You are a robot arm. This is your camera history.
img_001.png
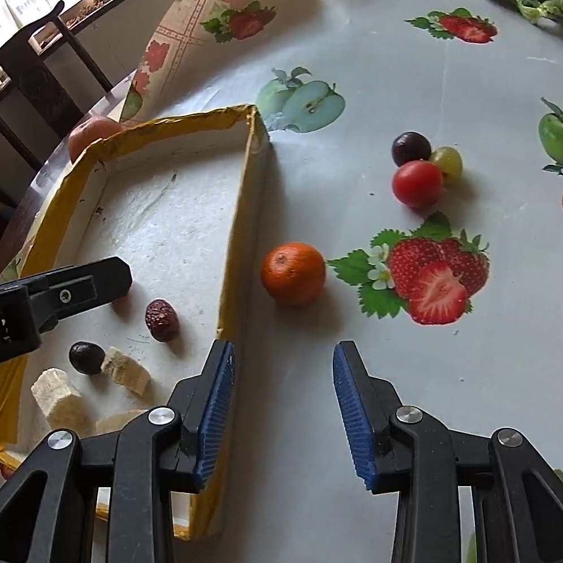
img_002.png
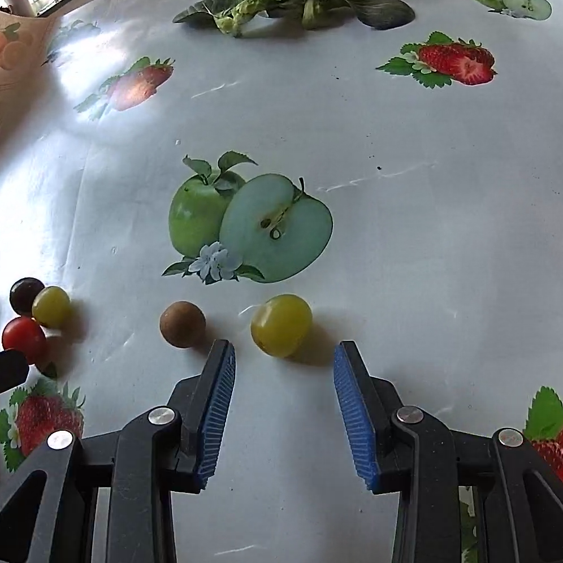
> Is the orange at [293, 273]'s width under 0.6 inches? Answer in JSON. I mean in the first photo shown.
{"estimate": false}
